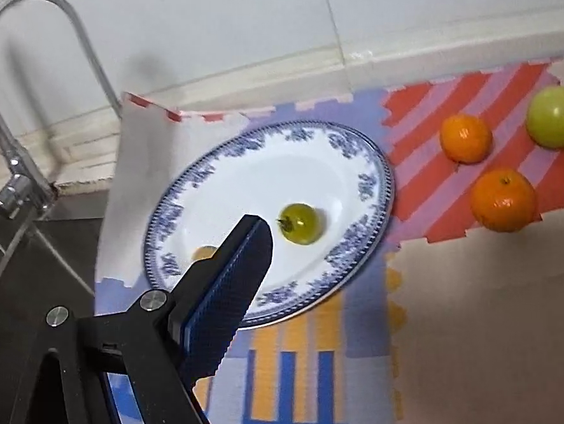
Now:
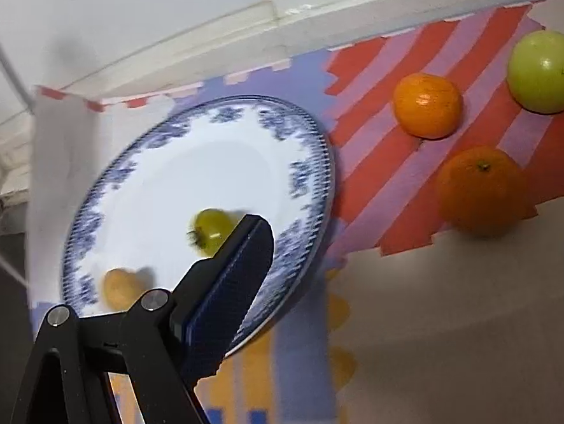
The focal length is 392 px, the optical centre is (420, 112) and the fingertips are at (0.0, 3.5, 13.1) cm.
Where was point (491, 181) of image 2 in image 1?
[510, 192]
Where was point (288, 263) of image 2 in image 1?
[358, 244]
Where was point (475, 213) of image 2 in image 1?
[498, 215]
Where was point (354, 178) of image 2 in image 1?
[407, 189]
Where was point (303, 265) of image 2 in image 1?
[370, 246]
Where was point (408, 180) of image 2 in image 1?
[449, 192]
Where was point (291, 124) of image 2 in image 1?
[356, 146]
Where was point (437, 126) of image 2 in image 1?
[472, 153]
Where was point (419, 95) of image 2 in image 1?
[460, 129]
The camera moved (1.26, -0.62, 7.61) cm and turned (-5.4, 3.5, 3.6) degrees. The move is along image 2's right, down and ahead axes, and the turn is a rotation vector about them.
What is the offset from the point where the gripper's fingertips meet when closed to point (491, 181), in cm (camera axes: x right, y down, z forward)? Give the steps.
Same point in image 1: (510, 192)
Lens distortion: small
Corrected for the turn = (510, 192) rotated by (5.4, -3.5, -3.6) degrees = (488, 149)
Shift in y = 149 - 181 = -32 px
Pixels from centre = 149 - 112 = 37 px
Depth = (focal length · move down - pixels from centre · move ahead) / shift = (392 · (-0.62) - 37 · 7.61) / (-32) = (-243.04 - 281.57) / (-32) = -524.61 / (-32) = 16.4 cm
Right of the camera = (x - centre x) · depth / focal length = (491 - 420) · 16.4 / 392 = 3.0 cm
Down from the camera = (y - centre y) · depth / focal length = (181 - 112) · 16.4 / 392 = 2.9 cm
From the fingertips = (right, down, depth) - fingertips = (3.0, 2.9, 16.4) - (0.0, 3.5, 13.1) = (3.0, -0.6, 3.3) cm
Between the fingers? no
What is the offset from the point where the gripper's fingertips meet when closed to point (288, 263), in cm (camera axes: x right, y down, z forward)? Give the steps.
Same point in image 1: (358, 244)
Lens distortion: too large to triangulate
Depth ≈ 16.8 cm
Right of the camera ≈ -6.3 cm
Down from the camera ≈ 7.1 cm
From the fingertips = (right, down, depth) - fingertips = (-6.3, 7.1, 16.8) - (0.0, 3.5, 13.1) = (-6.3, 3.6, 3.7) cm
Between the fingers? no
